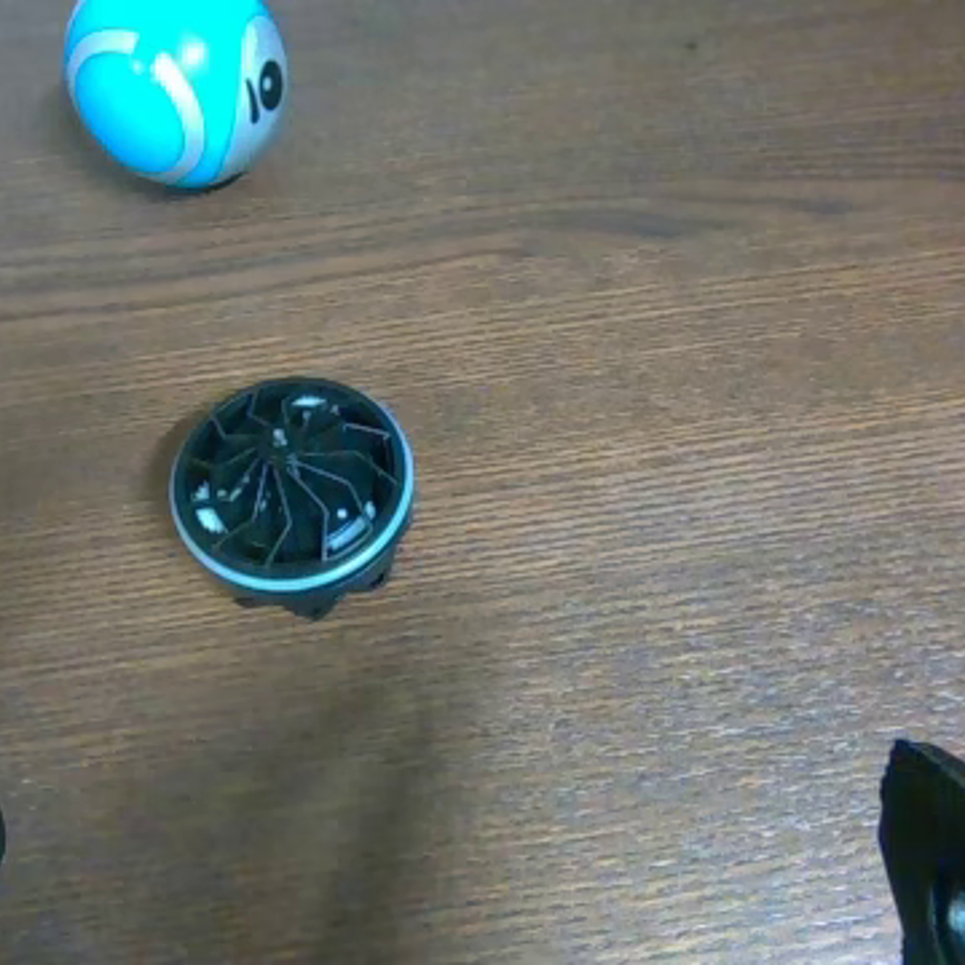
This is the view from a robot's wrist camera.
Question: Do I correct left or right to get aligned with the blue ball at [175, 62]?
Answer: left

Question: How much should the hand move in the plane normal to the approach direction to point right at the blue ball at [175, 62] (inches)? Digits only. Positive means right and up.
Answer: [-2, 3]

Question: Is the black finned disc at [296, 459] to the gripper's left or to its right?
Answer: left

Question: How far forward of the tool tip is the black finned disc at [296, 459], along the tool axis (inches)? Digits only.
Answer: 4

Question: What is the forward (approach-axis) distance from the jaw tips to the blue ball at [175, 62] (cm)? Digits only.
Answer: 17

